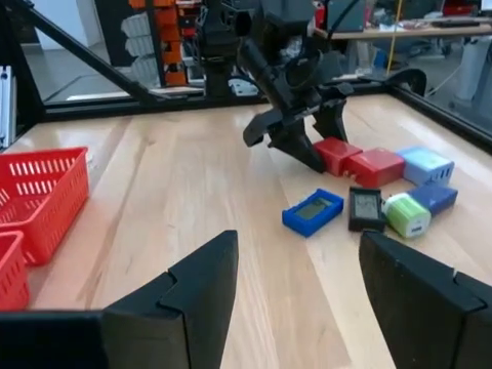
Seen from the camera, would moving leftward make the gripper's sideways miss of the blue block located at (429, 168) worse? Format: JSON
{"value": "yes"}
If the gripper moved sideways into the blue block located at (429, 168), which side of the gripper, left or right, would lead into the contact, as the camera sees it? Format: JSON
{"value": "right"}
